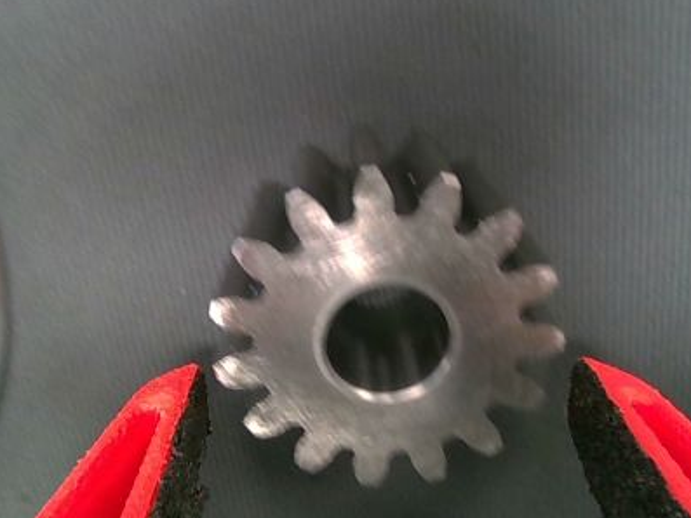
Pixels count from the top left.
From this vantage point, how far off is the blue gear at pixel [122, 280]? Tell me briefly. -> I can't find the blue gear in this picture.
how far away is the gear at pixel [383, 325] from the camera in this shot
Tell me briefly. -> Seen from the camera, the gear at pixel [383, 325] lies at a depth of 8.5 cm.
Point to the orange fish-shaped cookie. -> I don't see any orange fish-shaped cookie in this image.
